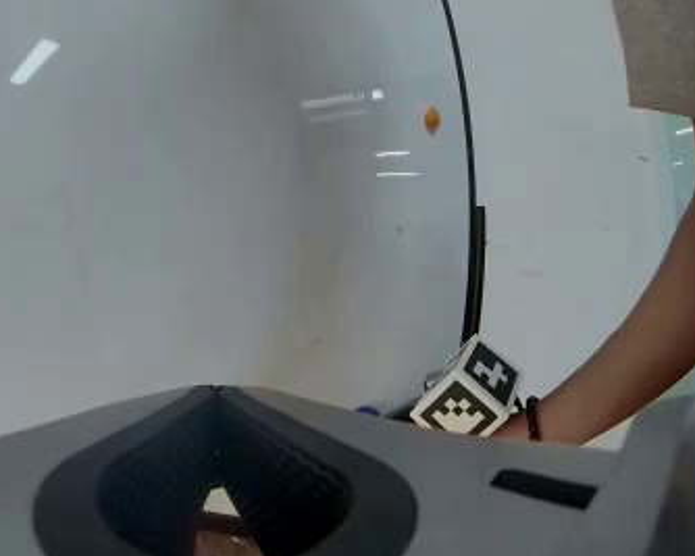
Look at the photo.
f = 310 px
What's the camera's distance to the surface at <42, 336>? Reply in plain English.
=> Measured from the camera, the surface at <42, 336> is 170 mm away.
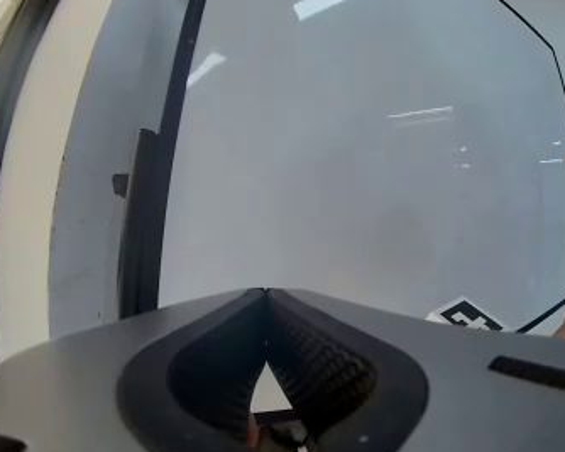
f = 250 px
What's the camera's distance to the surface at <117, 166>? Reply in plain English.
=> Measured from the camera, the surface at <117, 166> is 344 mm away.
